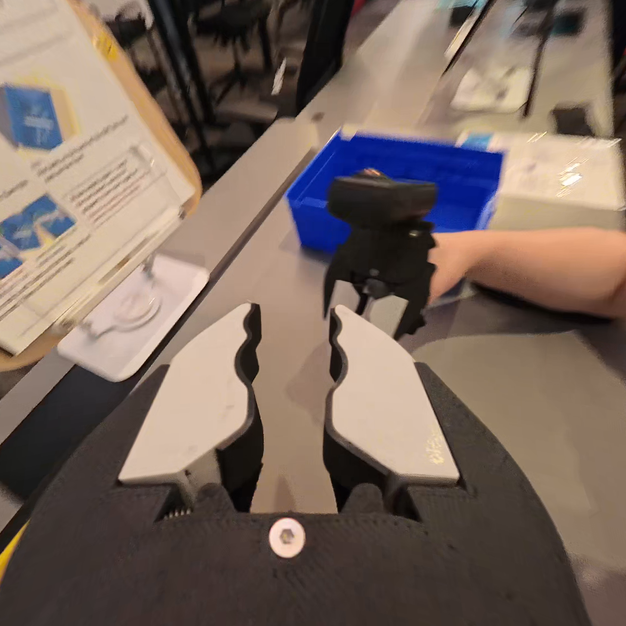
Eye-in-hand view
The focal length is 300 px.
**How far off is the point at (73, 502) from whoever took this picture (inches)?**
Roughly 2.1 in.

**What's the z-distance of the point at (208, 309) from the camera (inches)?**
Roughly 19.0 in.

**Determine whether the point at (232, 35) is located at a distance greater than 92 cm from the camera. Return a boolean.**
True

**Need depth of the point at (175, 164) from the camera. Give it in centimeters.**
Roughly 40.5 cm.

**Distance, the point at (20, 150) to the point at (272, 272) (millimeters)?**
Roughly 331 mm.

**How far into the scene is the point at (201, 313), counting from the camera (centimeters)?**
Roughly 48.0 cm.

